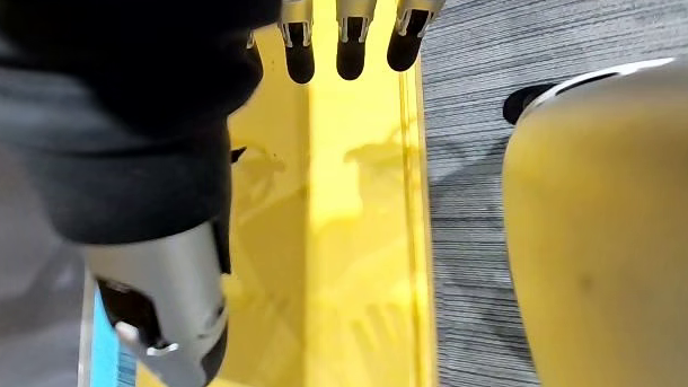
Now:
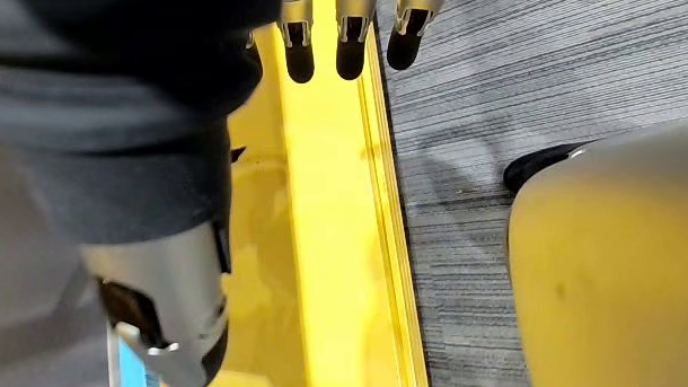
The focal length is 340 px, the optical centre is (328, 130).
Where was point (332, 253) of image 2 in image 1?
[350, 262]
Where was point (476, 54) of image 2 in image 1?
[517, 64]
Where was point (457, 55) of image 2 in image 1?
[496, 63]
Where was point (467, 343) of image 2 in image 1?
[476, 369]
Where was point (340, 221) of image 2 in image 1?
[362, 229]
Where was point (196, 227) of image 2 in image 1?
on the gripper
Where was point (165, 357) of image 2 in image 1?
on the gripper
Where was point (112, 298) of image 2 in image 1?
on the gripper
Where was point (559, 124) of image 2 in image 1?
hidden
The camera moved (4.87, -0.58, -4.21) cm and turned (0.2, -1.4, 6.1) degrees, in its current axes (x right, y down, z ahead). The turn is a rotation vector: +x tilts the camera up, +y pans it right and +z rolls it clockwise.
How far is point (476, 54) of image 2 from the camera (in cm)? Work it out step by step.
In image 1: (517, 64)
Lens distortion: small
Corrected for the turn = (517, 64) rotated by (-0.2, 1.4, -6.1) degrees = (520, 44)
Shift in x = 520 - 476 = 44 px
Pixels from centre = 520 - 328 = 192 px
Depth = (focal length · move right - pixels from centre · move ahead) / shift = (340 · 4.87 - 192 · (-4.21)) / 44 = (1655.8 - (-808.32)) / 44 = 2464.12 / 44 = 56.0 cm
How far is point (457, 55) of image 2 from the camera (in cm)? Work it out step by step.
In image 1: (496, 63)
Lens distortion: small
Corrected for the turn = (496, 63) rotated by (-0.2, 1.4, -6.1) degrees = (498, 45)
Shift in x = 498 - 457 = 41 px
Pixels from centre = 498 - 328 = 170 px
Depth = (focal length · move right - pixels from centre · move ahead) / shift = (340 · 4.87 - 170 · (-4.21)) / 41 = (1655.8 - (-715.7)) / 41 = 2371.5 / 41 = 57.8 cm
